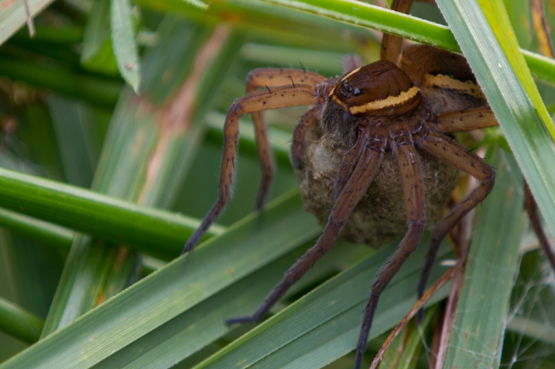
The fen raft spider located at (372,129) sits 6.6 cm from the camera.
